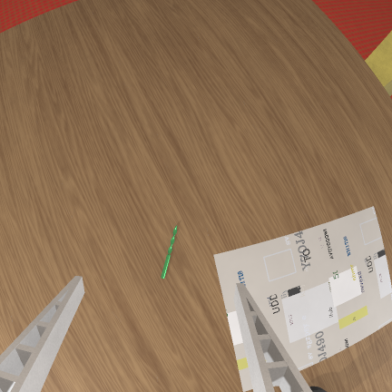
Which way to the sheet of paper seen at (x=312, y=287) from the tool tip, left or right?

Should be right.

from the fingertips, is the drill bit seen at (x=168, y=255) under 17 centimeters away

Nope.

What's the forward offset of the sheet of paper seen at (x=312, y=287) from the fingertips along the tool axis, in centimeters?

Roughly 19 centimeters ahead of the tips.

